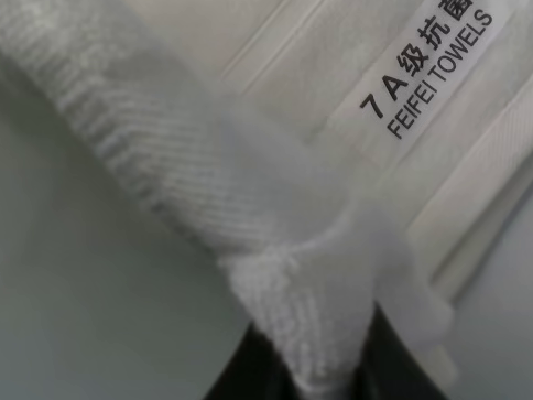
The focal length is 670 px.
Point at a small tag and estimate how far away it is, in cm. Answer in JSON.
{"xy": [400, 95], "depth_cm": 25.2}
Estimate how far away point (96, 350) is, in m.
0.242
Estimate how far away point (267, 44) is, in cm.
25.1
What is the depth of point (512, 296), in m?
0.249
